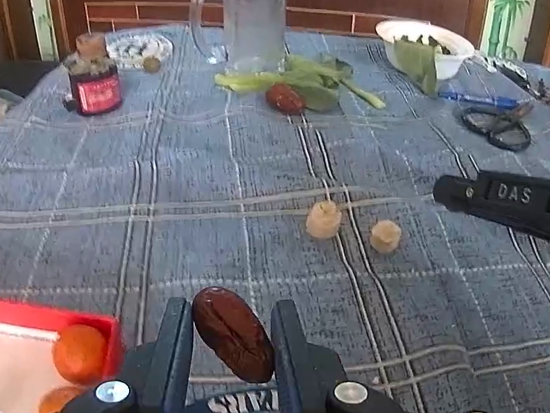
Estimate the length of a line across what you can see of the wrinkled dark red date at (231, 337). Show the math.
True size ~ 1.5 cm
Endpoints: (216, 353), (255, 315)
Size in the image = sqrt((255 - 216)**2 + (353 - 315)**2) = 54 px
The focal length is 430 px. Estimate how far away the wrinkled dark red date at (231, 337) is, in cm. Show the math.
Distance from the camera = focal length * true size / size in the image = 430 * 1.5 / 54 = 11.9 cm
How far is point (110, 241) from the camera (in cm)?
30.8
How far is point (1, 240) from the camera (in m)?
0.31
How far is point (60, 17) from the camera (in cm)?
120.1
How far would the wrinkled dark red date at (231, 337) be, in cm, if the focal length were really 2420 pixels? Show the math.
Distance from the camera = focal length * true size / size in the image = 2420 * 1.5 / 54 = 67.2 cm
